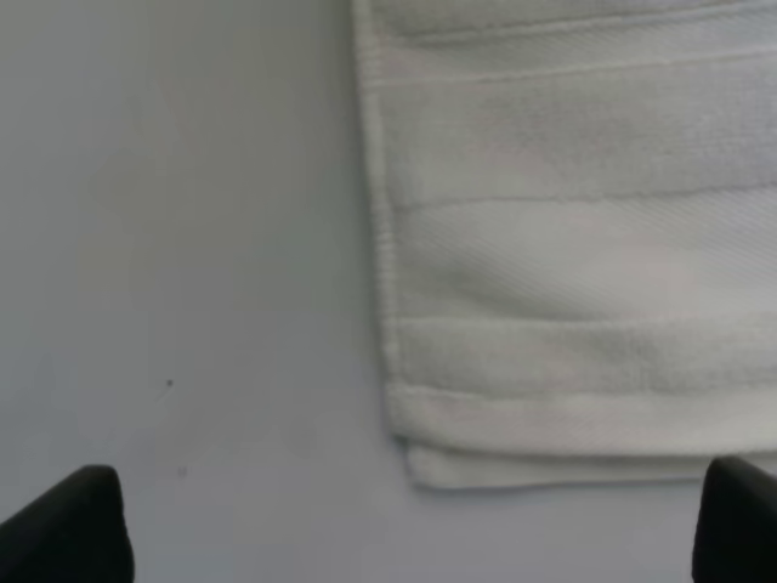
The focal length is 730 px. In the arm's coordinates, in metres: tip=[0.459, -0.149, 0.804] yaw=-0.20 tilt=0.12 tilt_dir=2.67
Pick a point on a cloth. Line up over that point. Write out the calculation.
Cloth: pixel (573, 152)
Where the gripper would land: (437, 313)
Offset right in the image: about 0.031 m
Offset up in the image: about 0.041 m
Image right, in the arm's axes = (cos(yaw), sin(yaw)) = (cos(-0.20), sin(-0.20)) = (0.980, -0.199)
Image up, in the arm's axes = (-sin(yaw), cos(yaw)) = (0.199, 0.980)
Move = offset right * image right + offset up * image up = 0.031 * (0.980, -0.199) + 0.041 * (0.199, 0.980) = (0.039, 0.034) m
Goal = tip + move = (0.459, -0.149) + (0.039, 0.034) = (0.498, -0.115) m
Length of the move = sqrt(0.039^2 + 0.034^2) = 0.052 m
Lined up already (within 0.02 m)? 0.052 >= 0.02, so no
